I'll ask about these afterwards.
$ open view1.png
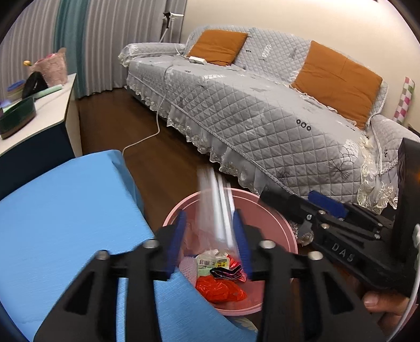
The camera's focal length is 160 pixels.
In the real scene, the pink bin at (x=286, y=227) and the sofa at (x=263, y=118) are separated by 33.9 centimetres, point to point.
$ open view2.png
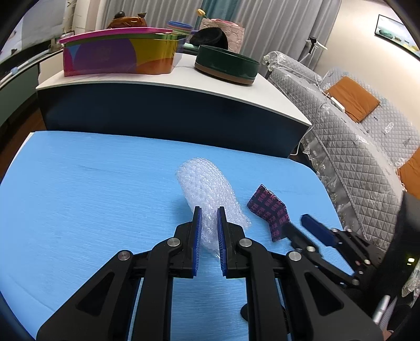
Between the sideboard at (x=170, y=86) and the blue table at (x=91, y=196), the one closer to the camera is the blue table.
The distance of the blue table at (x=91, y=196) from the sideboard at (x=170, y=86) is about 19.0 centimetres.
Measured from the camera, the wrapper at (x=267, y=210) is 20.4 centimetres away.
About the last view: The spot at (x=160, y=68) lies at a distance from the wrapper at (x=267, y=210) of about 27.7 centimetres.
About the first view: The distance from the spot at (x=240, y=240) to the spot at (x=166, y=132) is 101.3 centimetres.
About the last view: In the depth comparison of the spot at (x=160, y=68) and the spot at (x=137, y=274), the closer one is the spot at (x=137, y=274).
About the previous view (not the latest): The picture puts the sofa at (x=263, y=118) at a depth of 48.0 centimetres.
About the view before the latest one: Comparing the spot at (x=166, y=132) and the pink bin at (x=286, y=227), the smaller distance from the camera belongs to the pink bin at (x=286, y=227).
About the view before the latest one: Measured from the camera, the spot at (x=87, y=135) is 89.5 centimetres away.
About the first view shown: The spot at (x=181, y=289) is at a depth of 15.9 centimetres.
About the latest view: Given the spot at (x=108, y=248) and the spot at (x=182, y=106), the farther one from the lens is the spot at (x=182, y=106).
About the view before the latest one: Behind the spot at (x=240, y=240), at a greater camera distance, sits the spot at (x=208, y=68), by 74.1 centimetres.
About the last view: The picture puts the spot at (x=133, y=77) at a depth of 20.3 centimetres.
